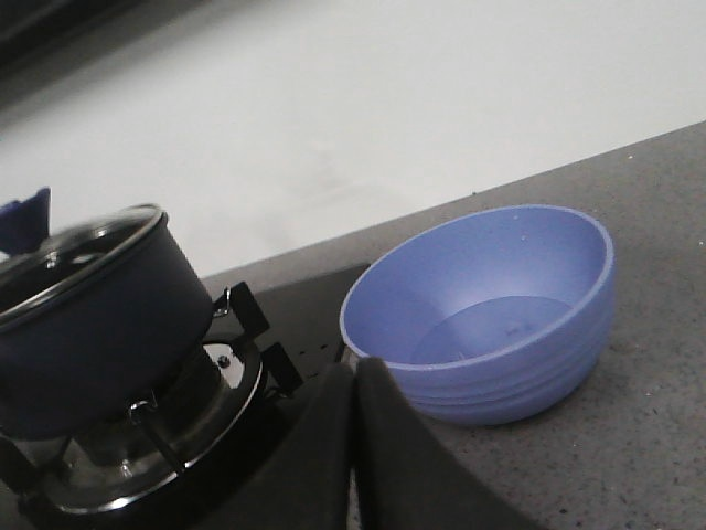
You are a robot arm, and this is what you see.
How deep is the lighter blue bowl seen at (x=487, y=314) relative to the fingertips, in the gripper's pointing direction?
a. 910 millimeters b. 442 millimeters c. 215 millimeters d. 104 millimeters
c
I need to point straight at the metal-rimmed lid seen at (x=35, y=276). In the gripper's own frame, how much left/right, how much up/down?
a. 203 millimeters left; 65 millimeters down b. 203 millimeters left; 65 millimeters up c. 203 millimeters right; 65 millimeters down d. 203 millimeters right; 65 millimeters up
a
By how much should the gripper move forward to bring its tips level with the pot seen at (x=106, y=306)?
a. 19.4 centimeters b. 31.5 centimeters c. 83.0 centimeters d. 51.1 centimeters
a
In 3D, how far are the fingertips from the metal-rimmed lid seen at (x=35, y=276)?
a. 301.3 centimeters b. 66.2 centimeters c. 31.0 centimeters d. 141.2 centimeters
c
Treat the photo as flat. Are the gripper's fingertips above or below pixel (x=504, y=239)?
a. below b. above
a
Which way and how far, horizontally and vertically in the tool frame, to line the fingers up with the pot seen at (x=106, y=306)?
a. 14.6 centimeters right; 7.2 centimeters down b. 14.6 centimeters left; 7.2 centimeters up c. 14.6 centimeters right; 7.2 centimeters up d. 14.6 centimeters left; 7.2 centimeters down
d
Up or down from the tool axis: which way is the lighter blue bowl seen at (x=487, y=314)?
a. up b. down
b
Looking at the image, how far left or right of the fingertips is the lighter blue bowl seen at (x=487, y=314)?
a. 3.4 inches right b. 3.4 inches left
a
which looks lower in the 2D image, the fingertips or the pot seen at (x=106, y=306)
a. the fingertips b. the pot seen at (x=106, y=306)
a
